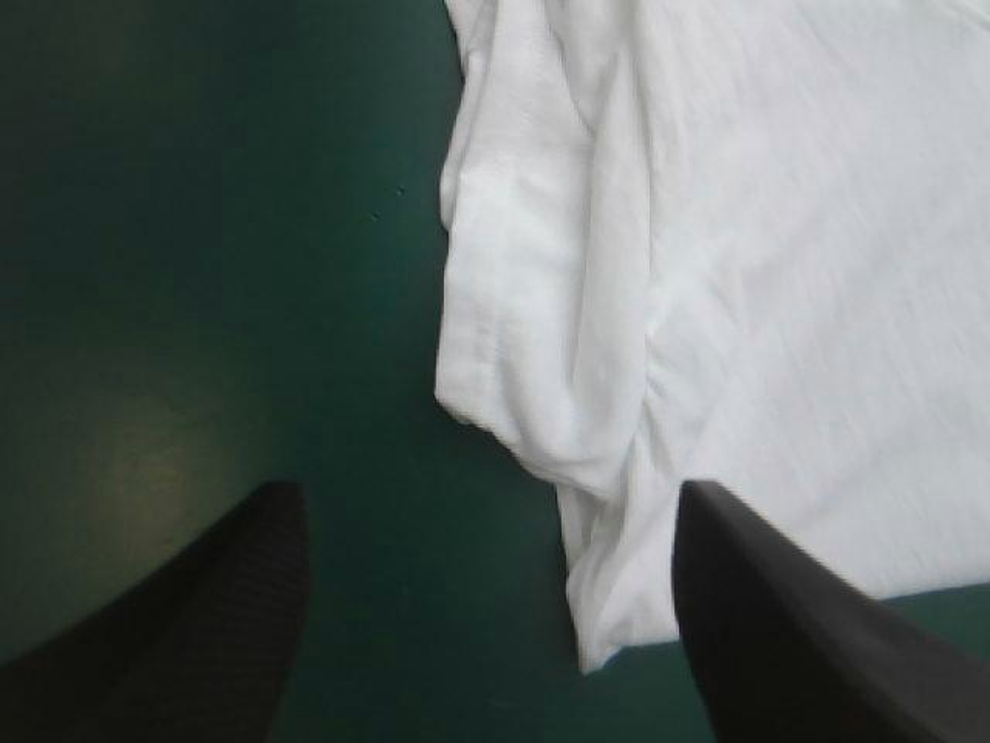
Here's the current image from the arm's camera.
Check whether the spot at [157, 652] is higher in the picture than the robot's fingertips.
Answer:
No.
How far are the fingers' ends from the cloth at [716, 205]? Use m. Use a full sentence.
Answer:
Measured from the fingertips, the cloth is 0.193 m away.
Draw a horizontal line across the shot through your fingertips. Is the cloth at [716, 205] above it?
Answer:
Yes.
